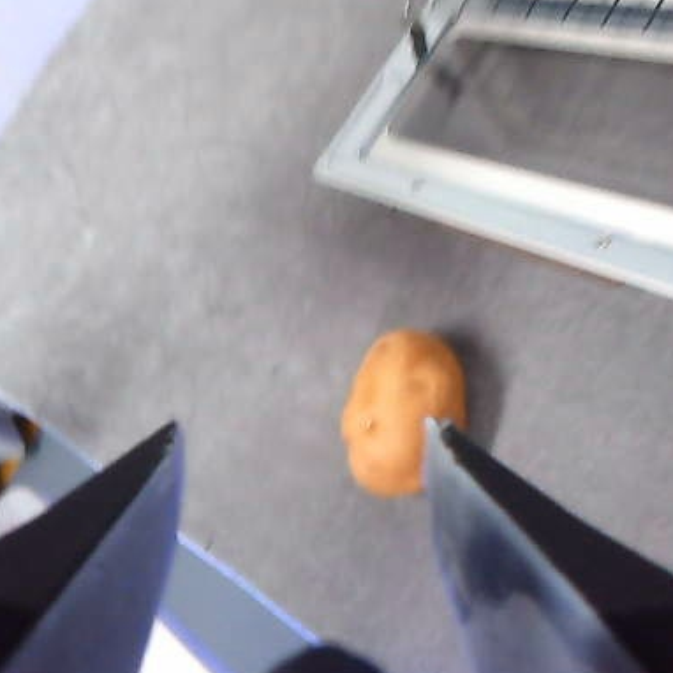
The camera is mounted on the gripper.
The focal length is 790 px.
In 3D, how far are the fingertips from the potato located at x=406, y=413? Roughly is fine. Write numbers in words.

twenty-eight centimetres

